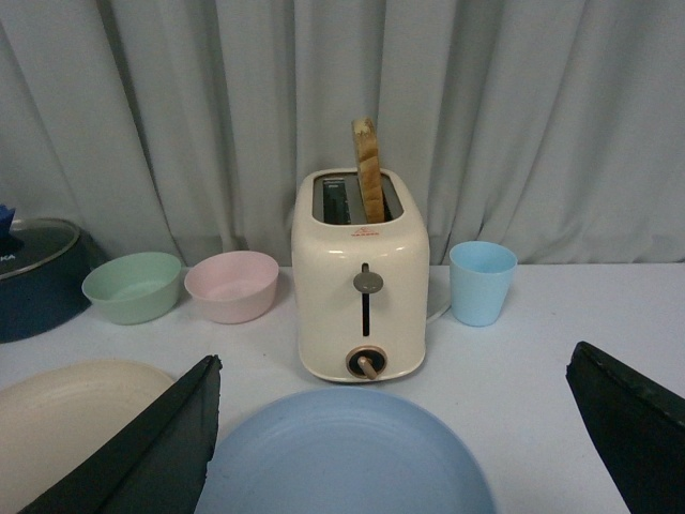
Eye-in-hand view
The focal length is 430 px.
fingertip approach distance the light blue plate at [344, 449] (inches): 6
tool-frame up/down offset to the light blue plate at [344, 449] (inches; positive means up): -10
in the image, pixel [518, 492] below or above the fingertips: below
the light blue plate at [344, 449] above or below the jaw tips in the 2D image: below
